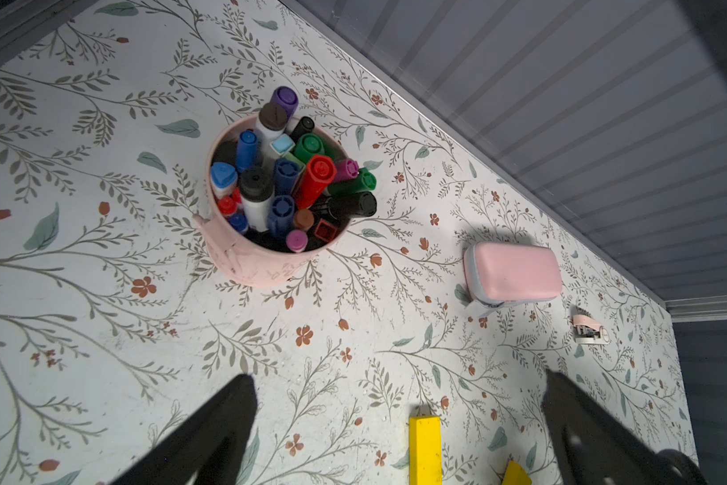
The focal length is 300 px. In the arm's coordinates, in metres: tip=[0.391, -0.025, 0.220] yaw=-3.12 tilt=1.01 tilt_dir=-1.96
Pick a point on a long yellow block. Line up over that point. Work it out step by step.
Long yellow block: pixel (425, 436)
Spot straight below the gripper: (270, 373)
Offset right in the image: about 0.148 m
Offset up in the image: about -0.052 m
Image right, in the arm's axes = (cos(yaw), sin(yaw)) = (cos(-3.12), sin(-3.12)) = (-1.000, -0.022)
Image up, in the arm's axes = (-sin(yaw), cos(yaw)) = (0.022, -1.000)
Move = offset right * image right + offset up * image up = 0.148 * (-1.000, -0.022) + (-0.052) * (0.022, -1.000) = (-0.149, 0.049) m
Goal = tip + move = (0.391, -0.025) + (-0.149, 0.049) = (0.242, 0.024) m
Length of the move = sqrt((-0.149)^2 + 0.049^2) = 0.157 m
Lined up to begin with (within 0.02 m)? 0.157 >= 0.02, so no
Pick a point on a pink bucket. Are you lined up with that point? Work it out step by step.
Pink bucket: pixel (239, 258)
Spot straight below the gripper: (270, 373)
Offset right in the image: about -0.046 m
Offset up in the image: about 0.065 m
Image right, in the arm's axes = (cos(yaw), sin(yaw)) = (cos(-3.12), sin(-3.12)) = (-1.000, -0.022)
Image up, in the arm's axes = (-sin(yaw), cos(yaw)) = (0.022, -1.000)
Move = offset right * image right + offset up * image up = -0.046 * (-1.000, -0.022) + 0.065 * (0.022, -1.000) = (0.047, -0.064) m
Goal = tip + move = (0.391, -0.025) + (0.047, -0.064) = (0.438, -0.089) m
Length of the move = sqrt(0.047^2 + (-0.064)^2) = 0.079 m
Lined up (within 0.02 m)? 0.079 >= 0.02, so no
